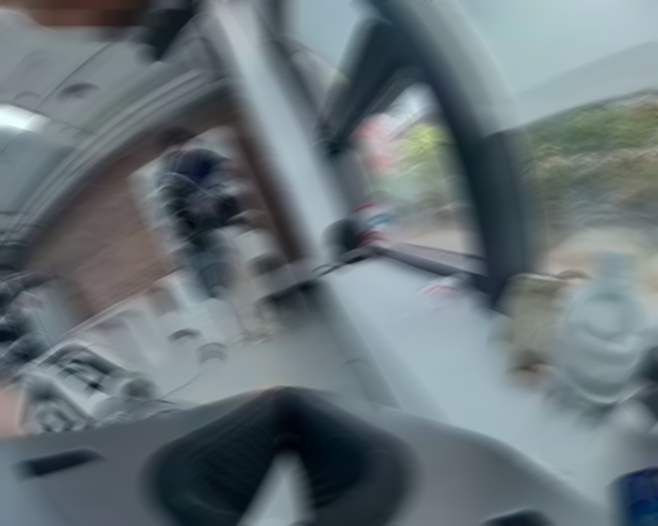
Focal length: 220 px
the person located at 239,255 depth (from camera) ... 1.46 meters
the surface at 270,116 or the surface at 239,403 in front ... the surface at 239,403
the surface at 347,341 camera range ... 1.26 meters
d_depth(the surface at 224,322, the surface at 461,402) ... 1.45 meters
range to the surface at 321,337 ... 1.40 meters
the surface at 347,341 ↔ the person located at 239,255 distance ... 0.94 meters
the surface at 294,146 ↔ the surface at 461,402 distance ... 1.31 meters
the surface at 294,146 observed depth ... 1.18 meters
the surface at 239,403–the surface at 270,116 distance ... 1.42 meters
